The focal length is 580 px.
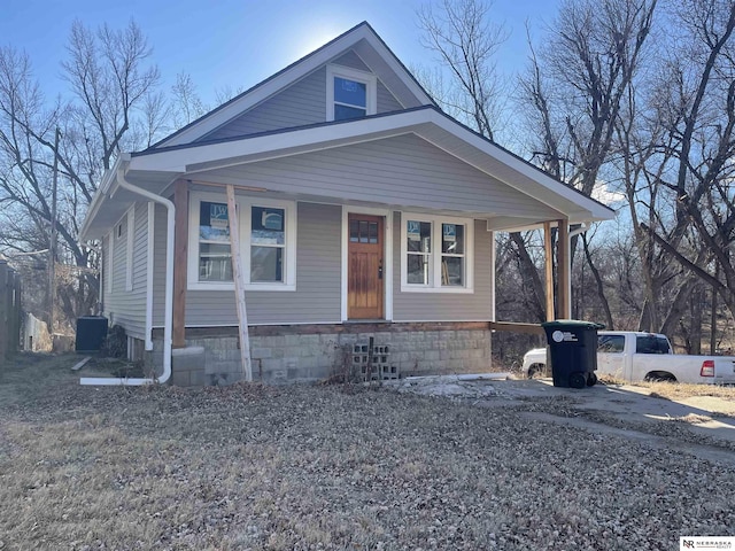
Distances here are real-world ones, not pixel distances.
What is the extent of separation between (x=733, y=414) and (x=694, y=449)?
2.32m

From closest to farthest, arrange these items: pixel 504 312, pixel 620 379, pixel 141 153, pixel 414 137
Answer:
pixel 141 153 → pixel 414 137 → pixel 620 379 → pixel 504 312

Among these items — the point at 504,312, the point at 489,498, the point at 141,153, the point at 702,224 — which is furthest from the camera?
the point at 504,312

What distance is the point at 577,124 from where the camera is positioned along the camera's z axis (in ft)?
65.5

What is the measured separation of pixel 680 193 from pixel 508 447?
15428mm

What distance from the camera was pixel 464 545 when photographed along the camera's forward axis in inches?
121

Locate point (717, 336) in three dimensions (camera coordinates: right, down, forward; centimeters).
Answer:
(1714, 301, 2848)

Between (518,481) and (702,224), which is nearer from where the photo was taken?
(518,481)

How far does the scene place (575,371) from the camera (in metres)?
9.17

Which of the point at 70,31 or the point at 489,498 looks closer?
the point at 489,498

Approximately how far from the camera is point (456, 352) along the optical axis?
11.4m

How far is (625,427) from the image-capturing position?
6.22 metres

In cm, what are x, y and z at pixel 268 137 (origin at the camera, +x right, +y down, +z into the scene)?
(-129, -180, 754)

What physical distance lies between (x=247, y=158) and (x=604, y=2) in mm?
15890

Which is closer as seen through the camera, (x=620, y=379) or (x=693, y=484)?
(x=693, y=484)

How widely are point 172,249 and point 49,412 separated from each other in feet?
8.35

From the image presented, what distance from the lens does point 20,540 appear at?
292cm

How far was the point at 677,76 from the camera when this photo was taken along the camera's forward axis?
1741 centimetres

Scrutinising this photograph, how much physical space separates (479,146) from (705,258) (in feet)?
42.4

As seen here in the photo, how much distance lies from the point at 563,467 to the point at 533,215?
6434 millimetres

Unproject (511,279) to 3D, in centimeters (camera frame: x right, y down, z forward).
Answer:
(614, 17, 2475)

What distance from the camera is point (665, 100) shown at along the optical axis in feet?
58.1

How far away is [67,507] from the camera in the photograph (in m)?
3.35
